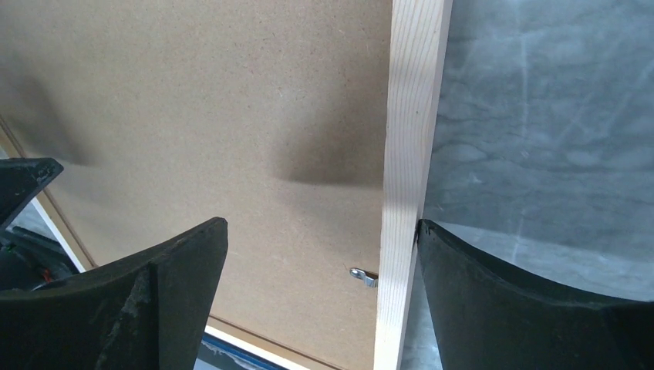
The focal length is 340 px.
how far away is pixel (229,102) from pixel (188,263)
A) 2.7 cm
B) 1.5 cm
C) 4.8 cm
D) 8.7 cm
D
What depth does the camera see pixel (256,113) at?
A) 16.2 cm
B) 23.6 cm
A
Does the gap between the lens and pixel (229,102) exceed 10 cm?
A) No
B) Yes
B
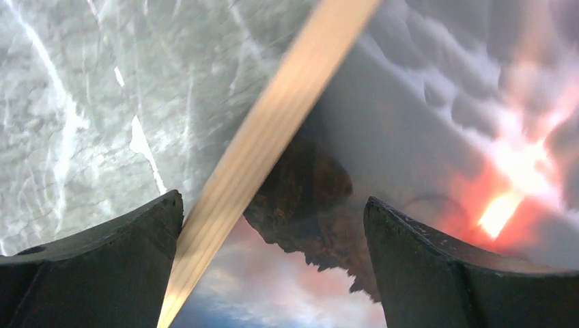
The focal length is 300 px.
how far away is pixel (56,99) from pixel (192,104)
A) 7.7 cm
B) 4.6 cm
A
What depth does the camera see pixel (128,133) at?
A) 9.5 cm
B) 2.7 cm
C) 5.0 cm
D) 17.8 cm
D
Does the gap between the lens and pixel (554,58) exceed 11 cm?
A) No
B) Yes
B
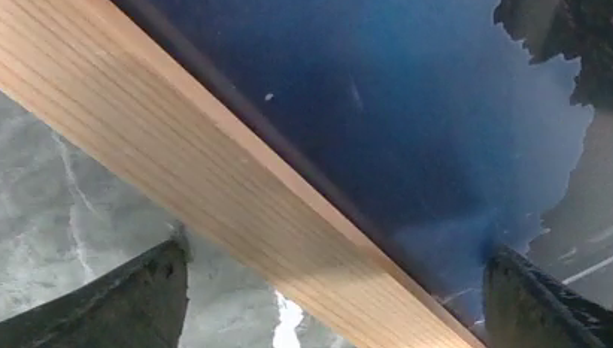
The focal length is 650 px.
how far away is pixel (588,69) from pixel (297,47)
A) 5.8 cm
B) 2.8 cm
A
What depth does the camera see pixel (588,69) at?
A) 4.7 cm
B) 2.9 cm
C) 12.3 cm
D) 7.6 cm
C
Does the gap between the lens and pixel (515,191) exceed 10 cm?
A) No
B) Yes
B
